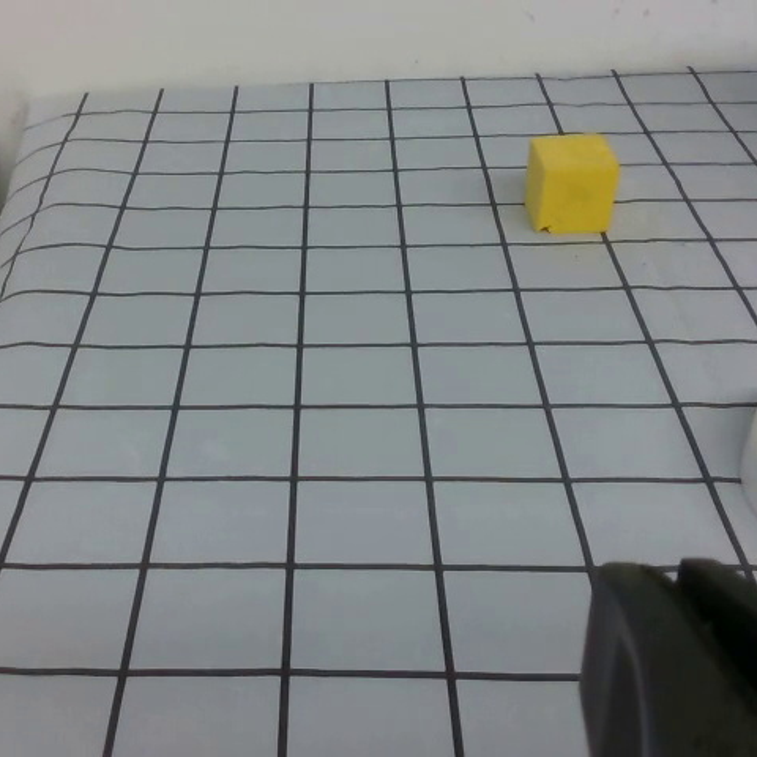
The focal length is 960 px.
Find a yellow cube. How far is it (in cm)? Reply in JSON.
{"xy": [571, 166], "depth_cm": 42.7}
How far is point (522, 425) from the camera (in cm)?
34.8
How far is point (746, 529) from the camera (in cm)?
30.7
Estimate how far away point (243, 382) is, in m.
0.373
